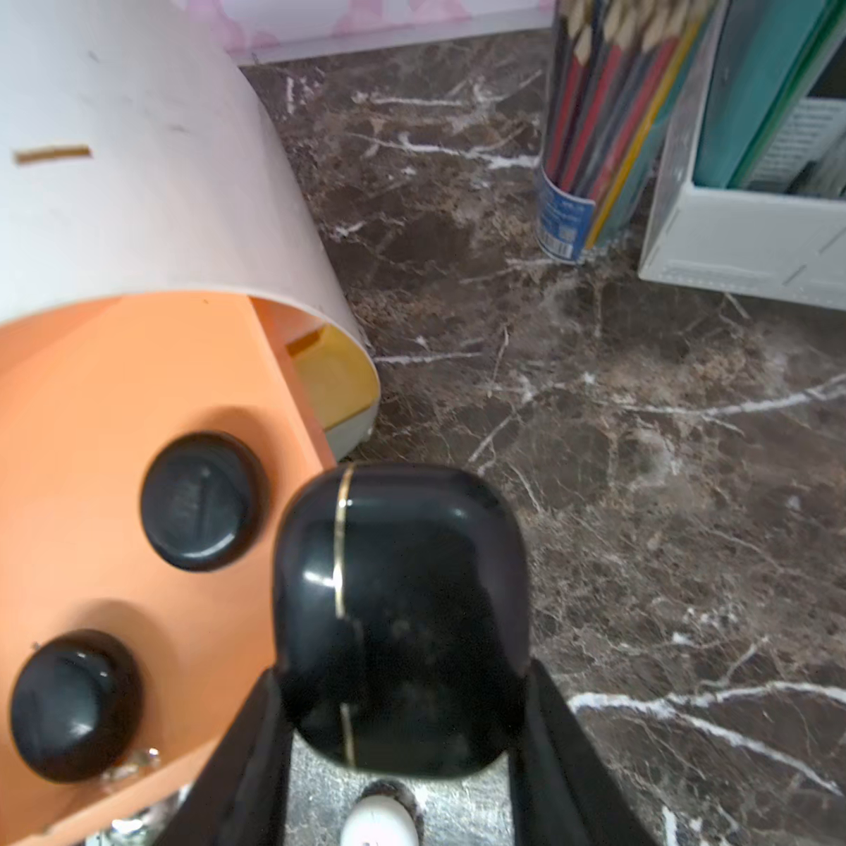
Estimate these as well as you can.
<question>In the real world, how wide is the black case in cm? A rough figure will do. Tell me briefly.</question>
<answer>4 cm</answer>
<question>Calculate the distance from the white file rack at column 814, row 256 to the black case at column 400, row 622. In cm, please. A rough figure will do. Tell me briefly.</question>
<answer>Close to 34 cm.</answer>
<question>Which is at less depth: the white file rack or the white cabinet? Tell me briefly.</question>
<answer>Going with the white cabinet.</answer>
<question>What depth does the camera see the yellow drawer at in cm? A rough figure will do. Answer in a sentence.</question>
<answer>It's roughly 22 cm from the lens.</answer>
